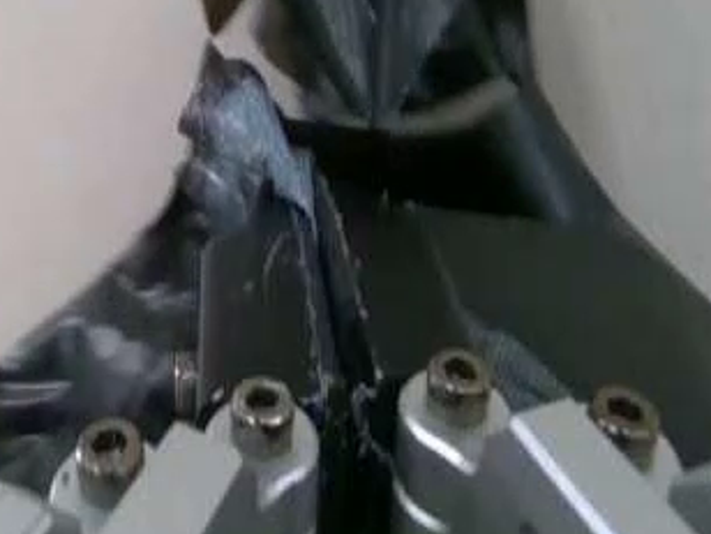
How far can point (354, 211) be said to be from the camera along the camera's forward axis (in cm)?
12.7

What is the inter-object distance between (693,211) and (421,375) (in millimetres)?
110

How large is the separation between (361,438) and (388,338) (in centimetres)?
1.1

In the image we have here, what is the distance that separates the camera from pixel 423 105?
0.141m

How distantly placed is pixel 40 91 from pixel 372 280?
0.501ft

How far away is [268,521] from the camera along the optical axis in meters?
0.085

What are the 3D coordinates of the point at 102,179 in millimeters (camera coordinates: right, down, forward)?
(-78, -20, 221)

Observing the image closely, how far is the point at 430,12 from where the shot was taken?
0.455 ft

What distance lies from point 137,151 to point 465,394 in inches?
5.85

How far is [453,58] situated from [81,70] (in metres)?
0.124

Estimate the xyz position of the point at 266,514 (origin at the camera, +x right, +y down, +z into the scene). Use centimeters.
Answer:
(-1.0, 2.1, 8.5)

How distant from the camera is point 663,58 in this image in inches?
7.03

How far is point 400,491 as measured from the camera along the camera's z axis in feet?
0.316

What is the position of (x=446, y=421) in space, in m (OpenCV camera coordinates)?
(0.010, 0.014, 0.093)

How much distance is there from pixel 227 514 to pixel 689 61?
0.142 metres

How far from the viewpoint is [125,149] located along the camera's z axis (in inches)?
8.52

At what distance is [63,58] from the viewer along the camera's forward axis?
0.215 metres

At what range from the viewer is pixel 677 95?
0.180 metres
